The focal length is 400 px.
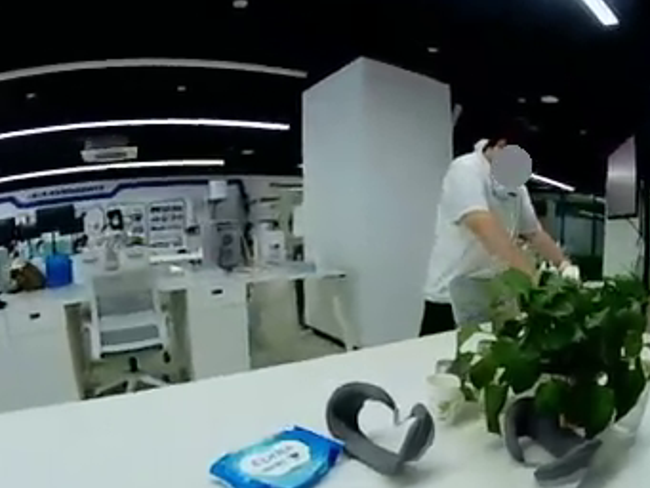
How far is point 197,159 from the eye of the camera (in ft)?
21.367

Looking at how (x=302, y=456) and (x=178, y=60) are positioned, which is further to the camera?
(x=178, y=60)

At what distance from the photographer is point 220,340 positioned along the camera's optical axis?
8.367 ft

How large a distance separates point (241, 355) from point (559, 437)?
7.735 ft

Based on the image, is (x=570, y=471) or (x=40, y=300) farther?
(x=40, y=300)

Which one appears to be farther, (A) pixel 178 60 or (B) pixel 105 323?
(A) pixel 178 60

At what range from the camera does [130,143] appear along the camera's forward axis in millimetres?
5894

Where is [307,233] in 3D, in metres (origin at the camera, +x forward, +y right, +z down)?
(3.988, -0.169, -0.105)

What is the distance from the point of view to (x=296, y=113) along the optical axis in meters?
5.203

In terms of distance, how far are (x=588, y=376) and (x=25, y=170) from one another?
705.0cm

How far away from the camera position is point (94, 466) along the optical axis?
0.496 meters

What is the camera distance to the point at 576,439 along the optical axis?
0.489m

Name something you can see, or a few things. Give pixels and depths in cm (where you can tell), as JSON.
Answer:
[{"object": "blue wipes pack", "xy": [281, 466], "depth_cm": 49.5}, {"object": "person", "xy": [488, 239]}, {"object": "potted plant", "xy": [570, 353], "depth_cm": 50.6}]

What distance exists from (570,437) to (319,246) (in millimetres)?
3312

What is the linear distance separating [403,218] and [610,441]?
2.873m

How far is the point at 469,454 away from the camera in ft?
1.804

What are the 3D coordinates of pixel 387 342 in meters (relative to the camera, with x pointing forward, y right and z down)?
(3.242, 0.519, 0.801)

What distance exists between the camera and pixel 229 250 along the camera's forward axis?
3359 millimetres
